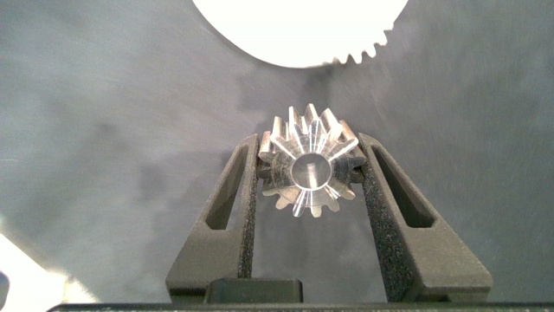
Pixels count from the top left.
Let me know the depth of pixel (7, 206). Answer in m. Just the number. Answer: 0.22
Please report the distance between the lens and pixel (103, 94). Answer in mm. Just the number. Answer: 192
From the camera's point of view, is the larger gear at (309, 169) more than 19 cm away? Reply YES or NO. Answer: NO
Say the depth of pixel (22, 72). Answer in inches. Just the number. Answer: 8
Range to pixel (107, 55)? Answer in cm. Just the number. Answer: 19
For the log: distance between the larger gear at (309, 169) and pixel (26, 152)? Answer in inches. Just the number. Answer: 9
